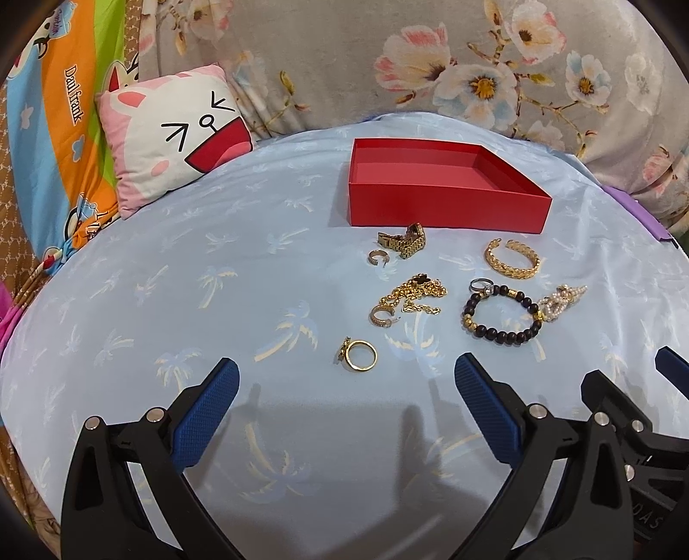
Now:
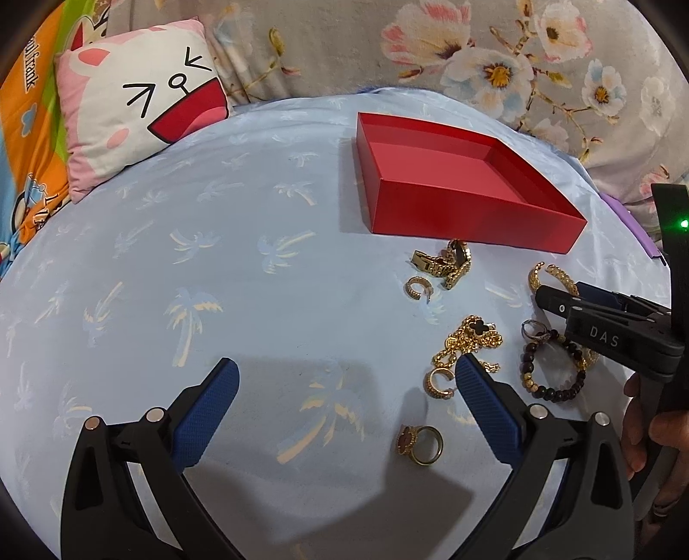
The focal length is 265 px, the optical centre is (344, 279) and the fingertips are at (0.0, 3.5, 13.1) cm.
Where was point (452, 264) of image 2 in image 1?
[408, 239]
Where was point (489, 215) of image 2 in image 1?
[453, 203]
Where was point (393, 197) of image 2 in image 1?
[363, 196]
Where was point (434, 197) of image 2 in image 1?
[400, 193]
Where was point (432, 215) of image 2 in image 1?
[401, 208]
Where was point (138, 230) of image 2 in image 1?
[180, 235]
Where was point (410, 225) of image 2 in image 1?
[382, 217]
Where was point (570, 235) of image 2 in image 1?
[539, 215]
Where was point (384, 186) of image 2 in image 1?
[354, 188]
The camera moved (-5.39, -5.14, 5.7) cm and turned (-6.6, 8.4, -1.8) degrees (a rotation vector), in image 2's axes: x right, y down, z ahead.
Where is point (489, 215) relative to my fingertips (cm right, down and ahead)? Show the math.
In image 1: (453, 203)
Lens distortion: too large to triangulate
Depth by eye ≈ 19.7 cm
Right of the camera ≈ 12.4 cm
Down from the camera ≈ -5.5 cm
Offset = (right, down, depth) - fingertips = (12.4, -5.5, 19.7) - (0.0, 3.5, 13.1) = (12.4, -9.0, 6.6) cm
Is that point where the fingertips would close? no
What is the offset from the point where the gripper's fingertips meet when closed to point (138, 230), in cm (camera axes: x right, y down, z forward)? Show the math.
In image 1: (180, 235)
Lens distortion: large, but it has little effect on this depth
With the camera's turn undone = (180, 235) rotated by (6.6, -8.4, 1.8) degrees = (116, 189)
Disparity in y = 189 - 230 = -41 px
Pixels from centre = 189 - 279 = -90 px
Depth = (focal length · move down - pixels from centre · move ahead) / disparity = (265 · (-5.14) - (-90) · 5.7) / (-41) = (-1362.1 - (-513)) / (-41) = -849.1 / (-41) = 20.7 cm
Right of the camera ≈ -21.1 cm
Down from the camera ≈ -5.0 cm
Offset = (right, down, depth) - fingertips = (-21.1, -5.0, 20.7) - (0.0, 3.5, 13.1) = (-21.1, -8.5, 7.6) cm
Is that point where the fingertips would close? no
